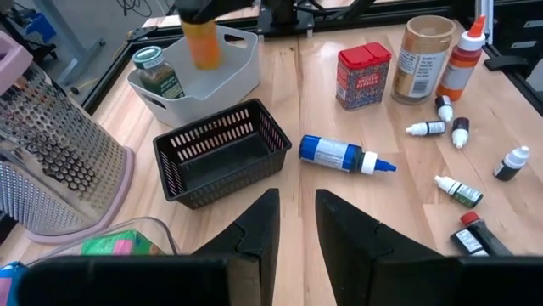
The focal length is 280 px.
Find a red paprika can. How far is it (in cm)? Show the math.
Pixel: (365, 59)
Edges: (362, 106), (364, 45)
Size in pixels = sqrt((364 - 362)^2 + (106 - 45)^2) = 61 px
Physical size: about 8.9 cm
Distance = focal length * physical size / size in pixels = 280 * 8.9 / 61 = 40.9 cm
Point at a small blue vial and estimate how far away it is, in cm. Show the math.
Pixel: (331, 153)
Edges: (299, 145), (395, 169)
Size in pixels = sqrt((395 - 299)^2 + (169 - 145)^2) = 99 px
Physical size: about 12.0 cm
Distance = focal length * physical size / size in pixels = 280 * 12.0 / 99 = 33.9 cm
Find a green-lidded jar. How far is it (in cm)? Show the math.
Pixel: (157, 76)
Edges: (142, 83), (172, 67)
Size in pixels = sqrt((172 - 142)^2 + (83 - 67)^2) = 34 px
Physical size: about 5.1 cm
Distance = focal length * physical size / size in pixels = 280 * 5.1 / 34 = 42.0 cm
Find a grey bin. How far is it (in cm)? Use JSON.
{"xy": [208, 102], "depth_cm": 41.3}
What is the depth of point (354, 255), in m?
0.067
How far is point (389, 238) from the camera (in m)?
0.065
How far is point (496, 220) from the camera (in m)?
0.295
